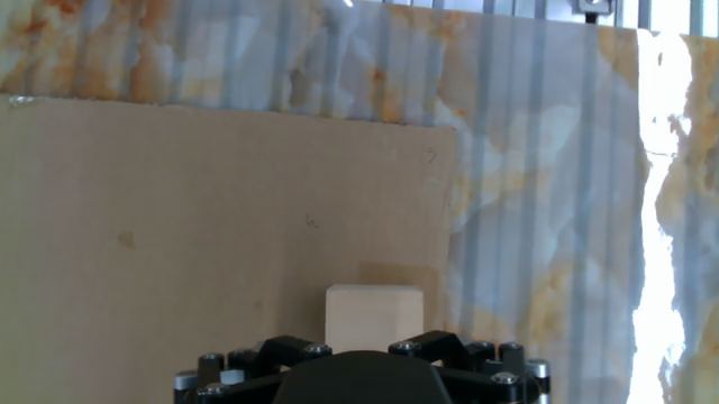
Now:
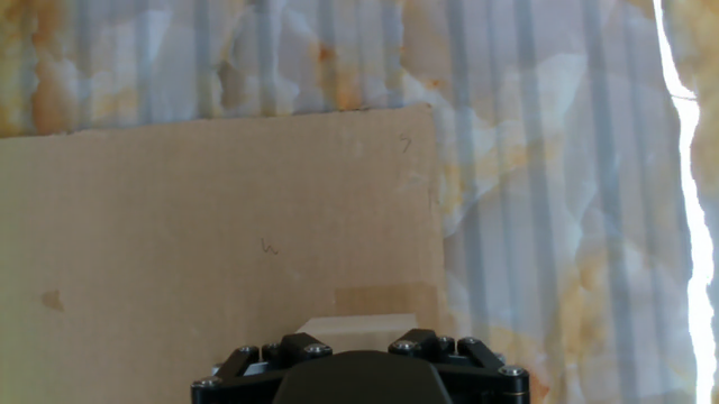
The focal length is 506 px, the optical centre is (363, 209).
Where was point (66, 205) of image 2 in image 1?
[152, 163]
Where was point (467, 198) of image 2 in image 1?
[473, 205]
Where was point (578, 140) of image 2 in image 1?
[564, 174]
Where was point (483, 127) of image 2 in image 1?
[493, 152]
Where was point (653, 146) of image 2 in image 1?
[620, 187]
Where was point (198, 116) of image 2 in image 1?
[269, 108]
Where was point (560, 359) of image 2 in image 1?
[525, 340]
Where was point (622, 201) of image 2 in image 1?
[591, 226]
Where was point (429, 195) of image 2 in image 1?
[444, 199]
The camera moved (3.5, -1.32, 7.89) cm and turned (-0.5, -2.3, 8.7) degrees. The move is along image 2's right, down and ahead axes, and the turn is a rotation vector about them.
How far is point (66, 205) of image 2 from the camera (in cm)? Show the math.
Match in image 1: (152, 163)
Lens distortion: small
With the camera's turn undone = (152, 163) rotated by (0.5, 2.3, -8.7) degrees = (171, 190)
Parallax in x = 171 - 66 = 105 px
Pixels from centre = 171 - 363 = -192 px
Depth = (focal length · move right - pixels from centre · move ahead) / parallax = (506 · 3.5 - (-192) · 7.89) / 105 = (1771 - (-1514.88)) / 105 = 3285.88 / 105 = 31.3 cm
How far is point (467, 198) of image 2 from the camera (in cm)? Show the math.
Match in image 1: (473, 205)
Lens distortion: small
With the camera's turn undone = (473, 205) rotated by (0.5, 2.3, -8.7) degrees = (492, 182)
Parallax in x = 492 - 467 = 25 px
Pixels from centre = 492 - 363 = 129 px
Depth = (focal length · move right - pixels from centre · move ahead) / parallax = (506 · 3.5 - 129 · 7.89) / 25 = (1771 - 1017.81) / 25 = 753.19 / 25 = 30.1 cm
